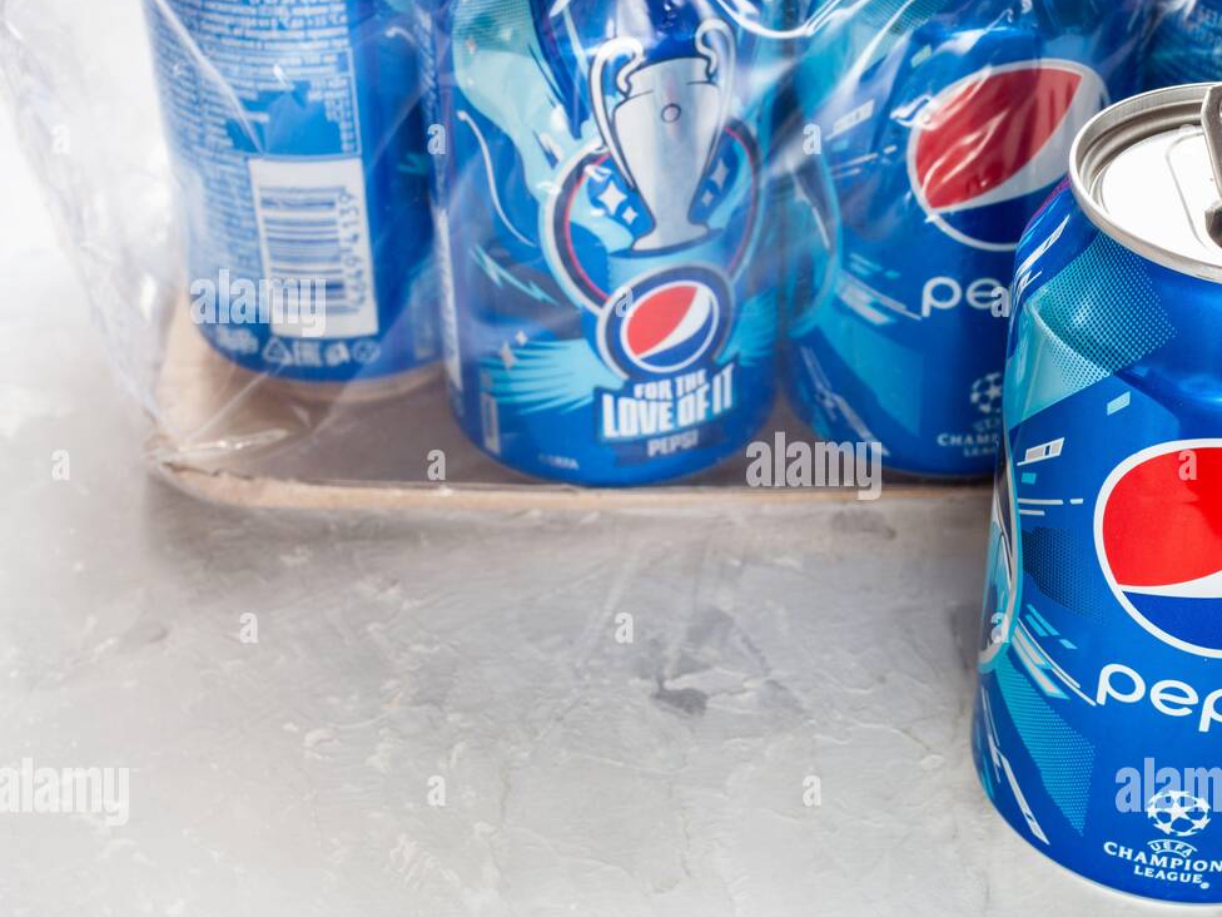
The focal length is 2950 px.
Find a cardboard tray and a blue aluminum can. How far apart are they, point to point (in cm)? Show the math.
Cardboard tray: at (395, 447), depth ≈ 51.1 cm
Blue aluminum can: at (1221, 485), depth ≈ 39.3 cm
Gap in the image plane ≈ 12.7 cm
Depth gap = 51.1 − 39.3 = 11.8 cm
Total distance = √(gap in the image plane² + depth gap²) = √(12.7² + 11.8²) = 17.3 cm
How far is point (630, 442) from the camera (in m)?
0.49
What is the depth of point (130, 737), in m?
0.46
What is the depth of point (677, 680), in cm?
47.6
